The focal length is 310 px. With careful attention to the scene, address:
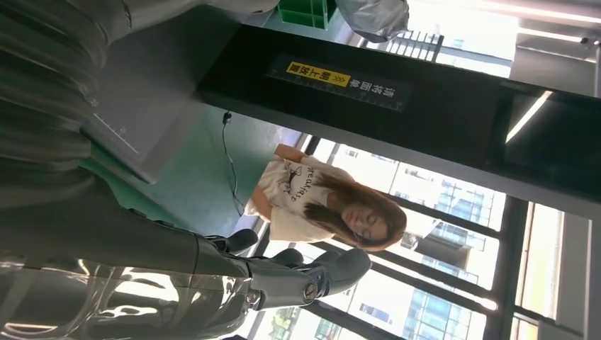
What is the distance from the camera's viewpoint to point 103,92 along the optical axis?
0.322 metres
